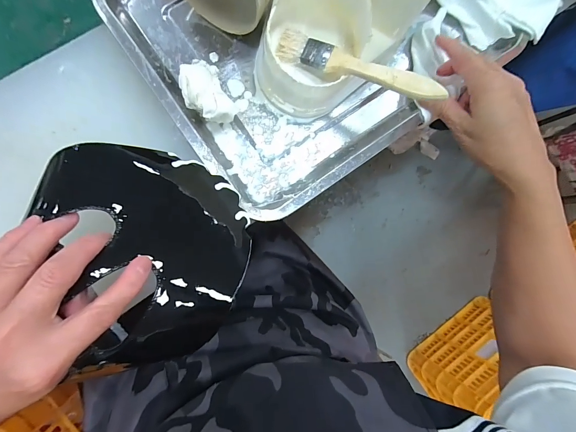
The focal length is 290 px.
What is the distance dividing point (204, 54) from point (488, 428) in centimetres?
38.2

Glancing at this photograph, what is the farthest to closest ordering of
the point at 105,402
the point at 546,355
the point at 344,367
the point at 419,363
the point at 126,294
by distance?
the point at 419,363 > the point at 105,402 > the point at 546,355 > the point at 344,367 > the point at 126,294

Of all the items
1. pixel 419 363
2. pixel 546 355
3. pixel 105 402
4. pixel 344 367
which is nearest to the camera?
pixel 344 367

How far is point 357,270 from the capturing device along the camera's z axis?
3.754 feet

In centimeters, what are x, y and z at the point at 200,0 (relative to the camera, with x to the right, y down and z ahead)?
(-8.5, -20.8, 28.3)

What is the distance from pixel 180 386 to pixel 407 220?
3.439ft

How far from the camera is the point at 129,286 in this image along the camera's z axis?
0.633ft

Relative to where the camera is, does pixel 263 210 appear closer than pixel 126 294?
No

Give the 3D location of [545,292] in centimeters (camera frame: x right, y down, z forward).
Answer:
(23.7, 7.0, 26.9)

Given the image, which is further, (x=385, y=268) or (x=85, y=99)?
(x=385, y=268)

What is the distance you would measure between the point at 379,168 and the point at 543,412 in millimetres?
1014

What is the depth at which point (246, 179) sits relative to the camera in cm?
29.8

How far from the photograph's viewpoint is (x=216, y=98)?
0.26 meters

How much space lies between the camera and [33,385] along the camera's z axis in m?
0.16

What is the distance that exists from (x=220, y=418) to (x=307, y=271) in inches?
9.39

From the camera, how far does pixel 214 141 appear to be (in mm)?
293

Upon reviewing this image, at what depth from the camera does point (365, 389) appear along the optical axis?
21.5 centimetres

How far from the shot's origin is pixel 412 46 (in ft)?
1.05

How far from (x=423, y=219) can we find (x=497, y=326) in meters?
0.91

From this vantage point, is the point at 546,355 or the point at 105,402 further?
the point at 105,402

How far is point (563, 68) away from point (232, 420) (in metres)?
0.93

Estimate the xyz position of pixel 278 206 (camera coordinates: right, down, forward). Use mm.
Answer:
(-9, -9, 283)

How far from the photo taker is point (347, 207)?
3.688 ft
